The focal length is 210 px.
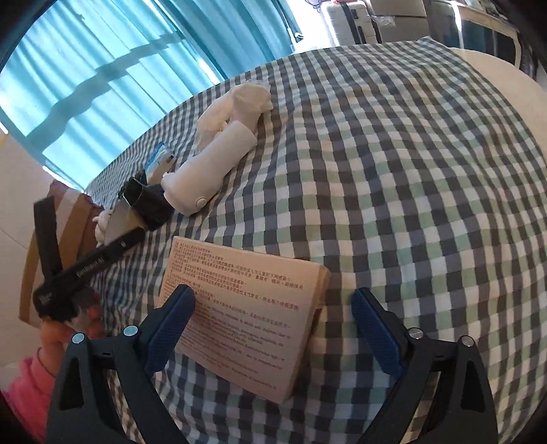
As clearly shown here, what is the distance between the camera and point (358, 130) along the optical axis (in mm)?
142

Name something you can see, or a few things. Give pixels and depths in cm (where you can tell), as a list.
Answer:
- pink sleeve [30,386]
- beige printed box [246,317]: 9.4 cm
- white bottle [211,170]: 17.0 cm

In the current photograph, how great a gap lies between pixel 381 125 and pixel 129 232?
264 mm

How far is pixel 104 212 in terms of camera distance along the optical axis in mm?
256

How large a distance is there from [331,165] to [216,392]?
0.586ft

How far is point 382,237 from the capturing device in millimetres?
112

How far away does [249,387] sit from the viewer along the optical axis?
3.26 inches

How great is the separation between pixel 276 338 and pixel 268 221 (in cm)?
7.5

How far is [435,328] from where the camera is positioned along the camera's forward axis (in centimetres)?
7.5

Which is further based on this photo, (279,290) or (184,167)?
(184,167)

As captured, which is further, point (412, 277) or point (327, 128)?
point (327, 128)

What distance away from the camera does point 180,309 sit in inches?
3.48

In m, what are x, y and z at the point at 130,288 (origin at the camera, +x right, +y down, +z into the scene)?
(-0.171, 0.071, 0.203)

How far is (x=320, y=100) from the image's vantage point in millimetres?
175

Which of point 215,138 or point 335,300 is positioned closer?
point 335,300

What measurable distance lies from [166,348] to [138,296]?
0.15 m

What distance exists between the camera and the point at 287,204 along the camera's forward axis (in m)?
0.14

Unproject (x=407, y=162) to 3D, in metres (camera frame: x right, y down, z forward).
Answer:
(0.089, -0.044, 0.116)
